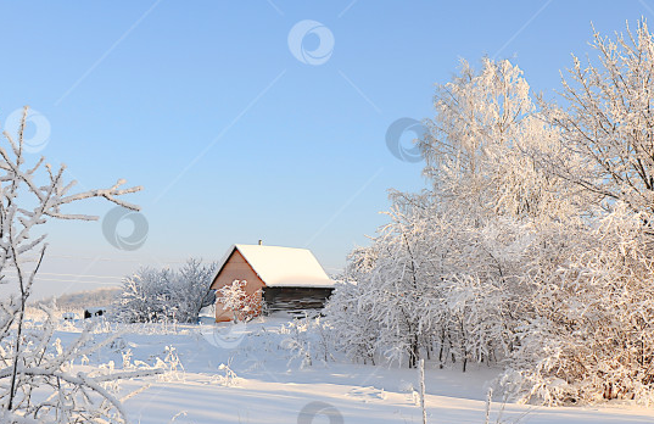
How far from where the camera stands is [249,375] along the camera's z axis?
10.5 metres

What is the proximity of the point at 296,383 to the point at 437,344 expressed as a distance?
4.06m

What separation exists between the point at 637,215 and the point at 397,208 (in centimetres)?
487

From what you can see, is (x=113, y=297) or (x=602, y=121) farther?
(x=113, y=297)

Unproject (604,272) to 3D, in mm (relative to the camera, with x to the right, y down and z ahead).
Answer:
(4108, 913, 8704)

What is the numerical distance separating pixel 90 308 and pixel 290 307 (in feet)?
34.6

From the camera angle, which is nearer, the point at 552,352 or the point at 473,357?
the point at 552,352

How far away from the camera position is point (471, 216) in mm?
13968

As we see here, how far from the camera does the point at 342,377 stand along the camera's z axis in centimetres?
1063

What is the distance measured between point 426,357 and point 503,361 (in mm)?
2166

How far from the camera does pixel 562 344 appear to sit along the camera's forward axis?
28.9 feet

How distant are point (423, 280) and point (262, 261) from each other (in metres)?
18.9

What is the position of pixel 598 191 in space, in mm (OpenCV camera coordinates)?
(5018, -347, 10975)

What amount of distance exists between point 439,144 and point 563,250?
1075cm

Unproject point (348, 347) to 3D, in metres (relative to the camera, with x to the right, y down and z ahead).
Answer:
(0.49, 3.12, 12.94)

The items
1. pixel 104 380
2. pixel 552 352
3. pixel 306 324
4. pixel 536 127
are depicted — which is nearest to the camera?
pixel 104 380

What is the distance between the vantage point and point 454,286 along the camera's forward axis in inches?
403

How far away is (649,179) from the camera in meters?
10.7

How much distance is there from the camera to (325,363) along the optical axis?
12.3 meters

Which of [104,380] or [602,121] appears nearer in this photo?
[104,380]

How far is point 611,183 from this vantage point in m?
11.0

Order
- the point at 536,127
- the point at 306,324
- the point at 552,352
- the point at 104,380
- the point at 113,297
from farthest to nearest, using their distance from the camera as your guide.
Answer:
1. the point at 113,297
2. the point at 536,127
3. the point at 306,324
4. the point at 552,352
5. the point at 104,380

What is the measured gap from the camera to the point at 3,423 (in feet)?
5.16
